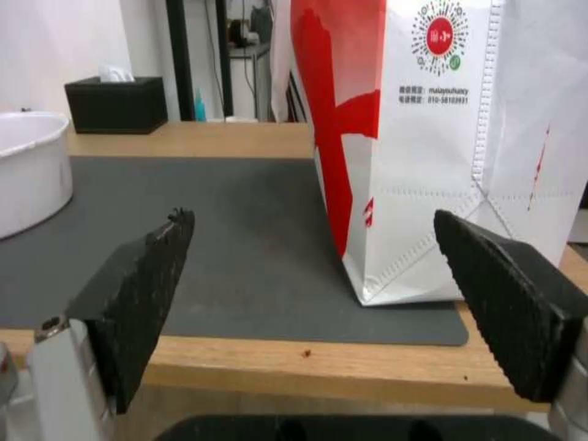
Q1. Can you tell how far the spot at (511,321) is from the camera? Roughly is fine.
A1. 9 cm.

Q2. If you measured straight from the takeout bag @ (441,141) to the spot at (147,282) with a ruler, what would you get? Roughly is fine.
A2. 25 cm.

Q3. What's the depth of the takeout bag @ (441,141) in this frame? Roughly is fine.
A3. 26 cm.

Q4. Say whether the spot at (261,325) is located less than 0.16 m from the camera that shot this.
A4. No.

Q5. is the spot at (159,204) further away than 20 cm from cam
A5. Yes.

